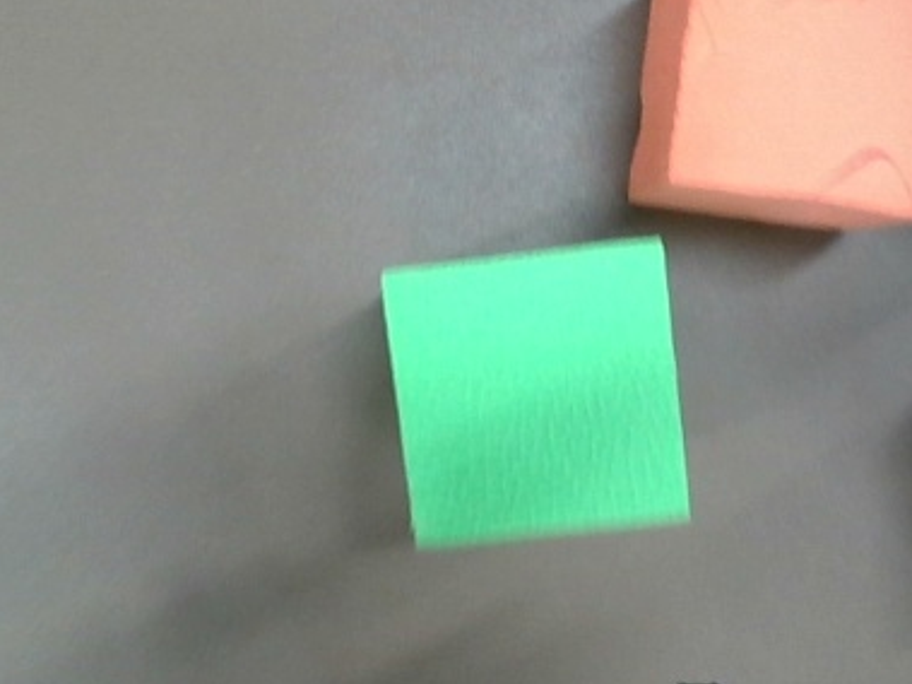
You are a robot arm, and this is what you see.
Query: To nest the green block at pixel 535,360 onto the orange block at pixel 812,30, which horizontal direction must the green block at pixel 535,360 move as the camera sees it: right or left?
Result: right
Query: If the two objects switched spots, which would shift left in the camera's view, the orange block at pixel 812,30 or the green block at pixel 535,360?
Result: the orange block
